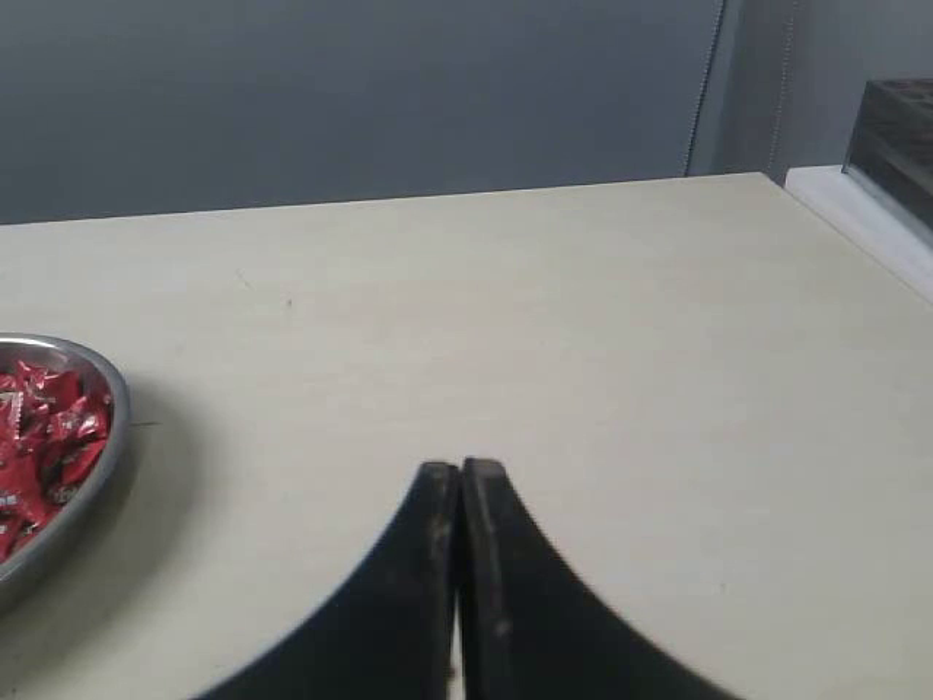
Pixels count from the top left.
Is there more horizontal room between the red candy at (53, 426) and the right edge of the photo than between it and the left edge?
yes
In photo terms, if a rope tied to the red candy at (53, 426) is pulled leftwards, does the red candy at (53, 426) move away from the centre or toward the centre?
away from the centre
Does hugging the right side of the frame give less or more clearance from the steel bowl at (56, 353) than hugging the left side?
more
